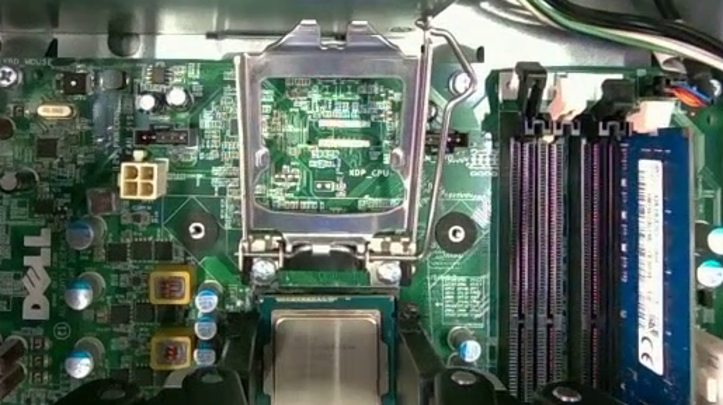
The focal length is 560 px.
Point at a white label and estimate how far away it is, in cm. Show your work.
Pixel: (650, 313)
Edges: (650, 160), (650, 369)
Apparent size = 369 - 160 = 209 px
Actual size: about 5.3 cm
Depth = focal length * actual size / apparent size = 560 * 5.3 / 209 = 14.2 cm
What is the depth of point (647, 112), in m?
0.142
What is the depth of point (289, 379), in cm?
14.8
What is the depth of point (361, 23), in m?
0.136
